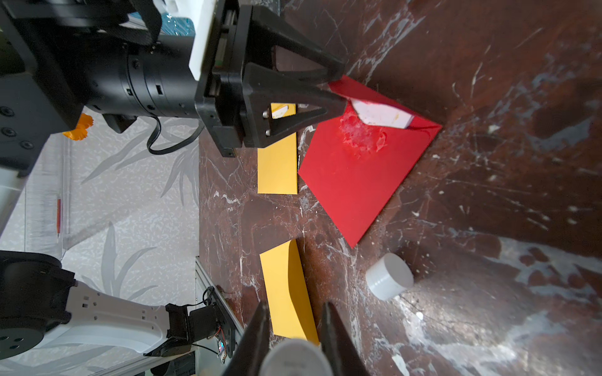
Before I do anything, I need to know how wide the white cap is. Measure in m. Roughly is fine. 0.03
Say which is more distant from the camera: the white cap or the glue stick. white cap
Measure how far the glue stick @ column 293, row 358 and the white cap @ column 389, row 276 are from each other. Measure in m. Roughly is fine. 0.10
